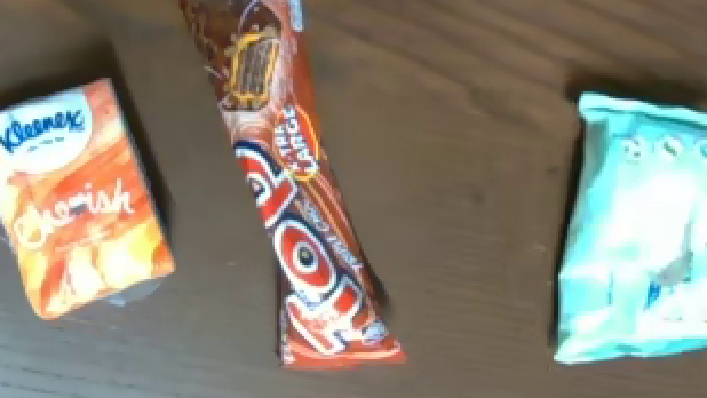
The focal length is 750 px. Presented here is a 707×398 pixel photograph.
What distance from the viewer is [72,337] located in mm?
285

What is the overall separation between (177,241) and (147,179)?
28 millimetres

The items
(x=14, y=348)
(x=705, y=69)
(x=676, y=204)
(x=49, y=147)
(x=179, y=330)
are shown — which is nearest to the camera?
(x=49, y=147)

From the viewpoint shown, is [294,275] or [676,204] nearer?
[294,275]

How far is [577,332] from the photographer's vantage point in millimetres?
352

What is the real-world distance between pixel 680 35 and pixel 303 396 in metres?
0.252

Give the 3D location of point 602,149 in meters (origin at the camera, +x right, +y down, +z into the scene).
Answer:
(0.111, -0.022, 0.345)

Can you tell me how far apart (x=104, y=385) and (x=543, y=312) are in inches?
7.99

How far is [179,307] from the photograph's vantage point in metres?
0.299

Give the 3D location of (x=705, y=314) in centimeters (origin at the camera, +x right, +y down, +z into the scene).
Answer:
(16.0, 5.3, 35.6)

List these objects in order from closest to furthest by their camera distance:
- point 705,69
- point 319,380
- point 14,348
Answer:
point 14,348, point 319,380, point 705,69

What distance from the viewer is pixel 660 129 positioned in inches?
13.68

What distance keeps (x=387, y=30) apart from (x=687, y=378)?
237mm

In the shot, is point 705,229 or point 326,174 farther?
point 705,229

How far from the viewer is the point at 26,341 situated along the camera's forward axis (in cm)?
27.9

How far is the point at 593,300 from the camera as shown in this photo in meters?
0.351

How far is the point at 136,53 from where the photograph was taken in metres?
0.286

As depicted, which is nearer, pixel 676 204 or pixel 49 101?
pixel 49 101

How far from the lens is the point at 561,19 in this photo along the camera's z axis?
0.353 meters

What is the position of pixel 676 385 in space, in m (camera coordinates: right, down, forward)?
(0.162, 0.095, 0.392)

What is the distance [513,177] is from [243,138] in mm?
137

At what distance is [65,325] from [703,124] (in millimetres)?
294

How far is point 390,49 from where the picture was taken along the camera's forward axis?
1.062ft
